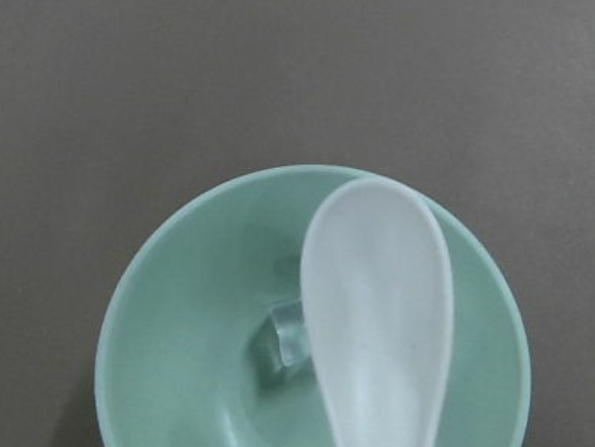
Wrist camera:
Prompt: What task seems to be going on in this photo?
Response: A white spoon seems to be used to scoop or stir a small clear piece in a green bowl.

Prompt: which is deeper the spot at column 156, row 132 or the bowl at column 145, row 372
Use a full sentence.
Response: From the camera's viewpoint, the farther of the spot at column 156, row 132 and the bowl at column 145, row 372 is the spot at column 156, row 132.

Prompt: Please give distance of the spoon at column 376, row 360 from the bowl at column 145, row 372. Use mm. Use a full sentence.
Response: The actual distance between the spoon at column 376, row 360 and the bowl at column 145, row 372 is close to 97 mm.

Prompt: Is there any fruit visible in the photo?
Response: No, there isn't.

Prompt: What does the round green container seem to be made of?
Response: It seems to be made of smooth plastic.

